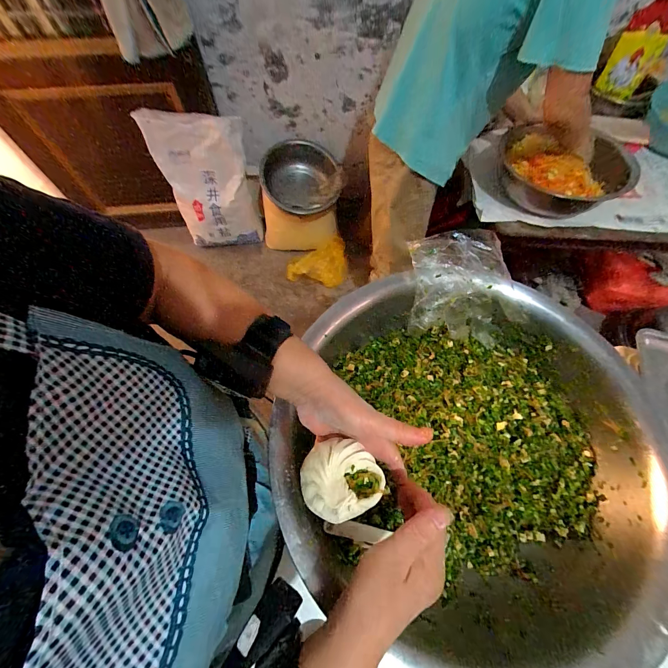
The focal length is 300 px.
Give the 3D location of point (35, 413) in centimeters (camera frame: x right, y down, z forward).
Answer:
(-14.8, 4.0, 15.2)

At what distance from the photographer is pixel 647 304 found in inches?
48.06

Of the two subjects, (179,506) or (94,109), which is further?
(94,109)

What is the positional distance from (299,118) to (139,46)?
2.013 ft

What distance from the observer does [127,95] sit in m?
1.130

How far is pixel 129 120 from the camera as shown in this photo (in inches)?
46.94

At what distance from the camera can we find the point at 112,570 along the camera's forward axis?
0.465 feet

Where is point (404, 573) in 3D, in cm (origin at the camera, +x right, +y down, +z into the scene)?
(5.2, 17.9, 22.7)

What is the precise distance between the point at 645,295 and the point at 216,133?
5.810 ft

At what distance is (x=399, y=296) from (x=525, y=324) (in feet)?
0.608

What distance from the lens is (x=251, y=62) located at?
1.017 metres

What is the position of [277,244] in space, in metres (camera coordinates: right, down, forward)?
(-0.281, -0.447, 1.521)

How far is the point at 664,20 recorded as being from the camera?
0.885 metres

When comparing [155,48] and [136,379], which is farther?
[155,48]

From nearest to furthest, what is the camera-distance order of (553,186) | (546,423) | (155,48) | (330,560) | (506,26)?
(330,560), (546,423), (506,26), (553,186), (155,48)

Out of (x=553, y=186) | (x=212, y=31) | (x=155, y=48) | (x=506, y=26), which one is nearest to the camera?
(x=506, y=26)

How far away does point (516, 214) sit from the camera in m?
0.824

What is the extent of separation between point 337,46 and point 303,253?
78.8 centimetres

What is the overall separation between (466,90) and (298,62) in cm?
59.2

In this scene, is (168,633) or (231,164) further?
(231,164)

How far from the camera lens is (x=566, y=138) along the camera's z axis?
2.498 ft

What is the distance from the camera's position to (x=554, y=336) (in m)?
0.432

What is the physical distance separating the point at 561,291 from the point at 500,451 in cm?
99.4
